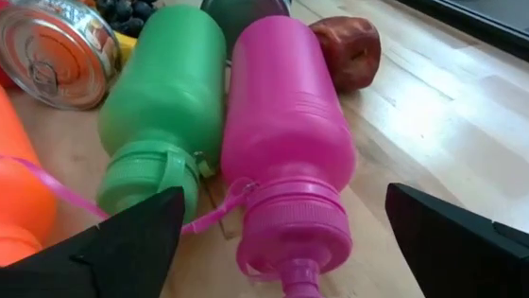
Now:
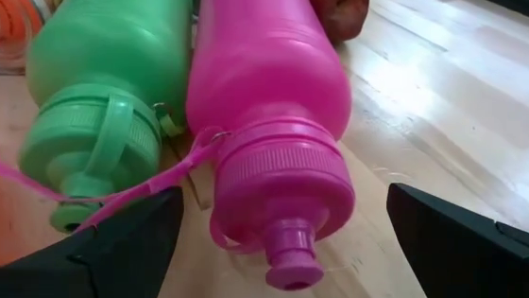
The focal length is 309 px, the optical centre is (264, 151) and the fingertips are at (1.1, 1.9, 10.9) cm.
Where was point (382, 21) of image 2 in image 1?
[393, 67]
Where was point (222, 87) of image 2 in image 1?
[251, 148]
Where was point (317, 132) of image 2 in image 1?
[325, 190]
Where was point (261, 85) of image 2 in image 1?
[281, 148]
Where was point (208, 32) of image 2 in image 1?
[239, 95]
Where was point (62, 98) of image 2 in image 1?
[130, 152]
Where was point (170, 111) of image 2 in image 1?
[206, 157]
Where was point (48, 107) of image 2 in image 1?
[119, 158]
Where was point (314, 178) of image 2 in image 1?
[321, 230]
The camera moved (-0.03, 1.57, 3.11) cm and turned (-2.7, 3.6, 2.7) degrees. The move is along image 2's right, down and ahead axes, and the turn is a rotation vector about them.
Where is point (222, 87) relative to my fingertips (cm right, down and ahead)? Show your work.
Same point in image 1: (251, 148)
Lens distortion: small
Without the rotation = (251, 148) rotated by (2.7, -3.6, -2.7) degrees = (231, 134)
Parallax in y = 134 - 87 = 47 px
Pixels from centre = 134 - 151 = -17 px
Depth = (focal length × move down - pixels from centre × move ahead) / parallax = (309 × 1.57 - (-17) × 3.11) / 47 = (485.13 - (-52.87)) / 47 = 538 / 47 = 11.4 cm
Right of the camera = (x - centre x) × depth / focal length = (222 - 264) × 11.4 / 309 = -1.5 cm
Down from the camera = (y - centre y) × depth / focal length = (87 - 151) × 11.4 / 309 = -2.4 cm
Offset = (right, down, depth) - fingertips = (-1.5, -2.4, 11.4) - (1.1, 1.9, 10.9) = (-2.6, -4.3, 0.5) cm
Between the fingers? no
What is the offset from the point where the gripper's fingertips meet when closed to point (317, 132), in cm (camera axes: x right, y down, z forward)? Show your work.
Same point in image 1: (325, 190)
Lens distortion: small
Without the rotation = (325, 190) rotated by (2.7, -3.6, -2.7) degrees = (306, 173)
Parallax in y = 173 - 132 = 41 px
Pixels from centre = 173 - 151 = 22 px
Depth = (focal length × move down - pixels from centre × move ahead) / parallax = (309 × 1.57 - 22 × 3.11) / 41 = (485.13 - 68.42) / 41 = 416.71 / 41 = 10.2 cm
Right of the camera = (x - centre x) × depth / focal length = (317 - 264) × 10.2 / 309 = 1.7 cm
Down from the camera = (y - centre y) × depth / focal length = (132 - 151) × 10.2 / 309 = -0.6 cm
Offset = (right, down, depth) - fingertips = (1.7, -0.6, 10.2) - (1.1, 1.9, 10.9) = (0.6, -2.5, -0.7) cm
Between the fingers? no
